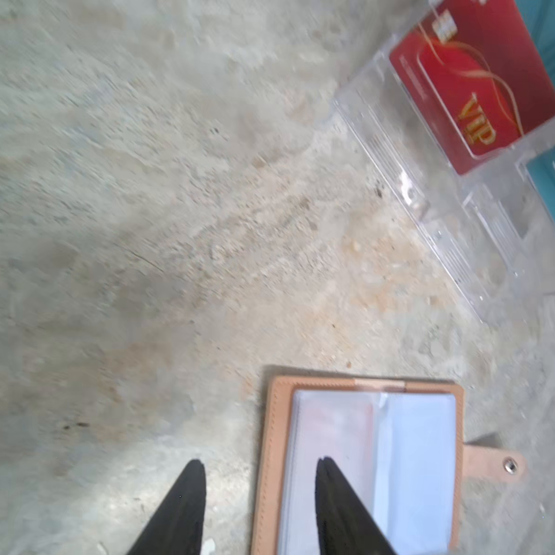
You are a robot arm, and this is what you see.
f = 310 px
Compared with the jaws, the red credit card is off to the right.
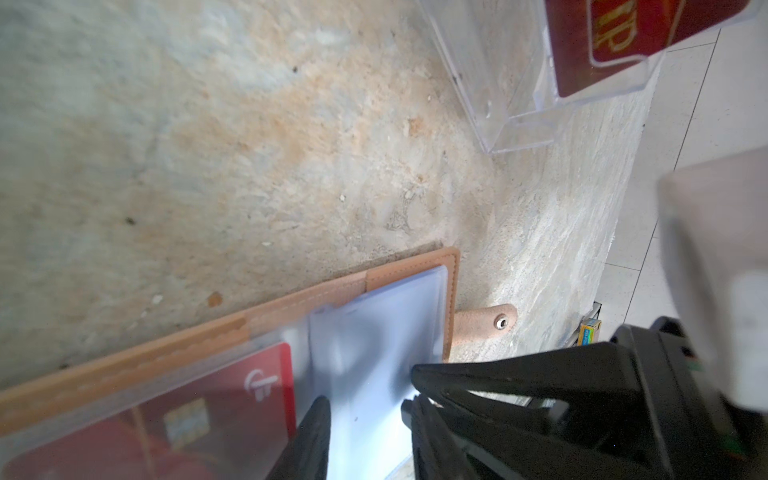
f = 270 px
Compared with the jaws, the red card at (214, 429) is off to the left.
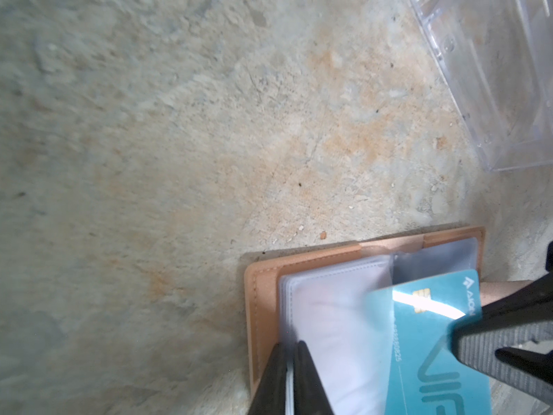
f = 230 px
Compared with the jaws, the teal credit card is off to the right.
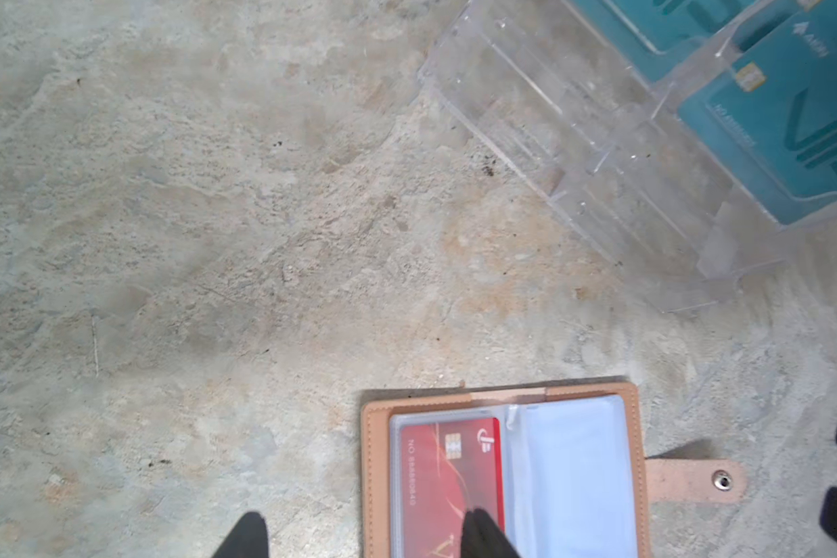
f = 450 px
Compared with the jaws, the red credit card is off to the right.
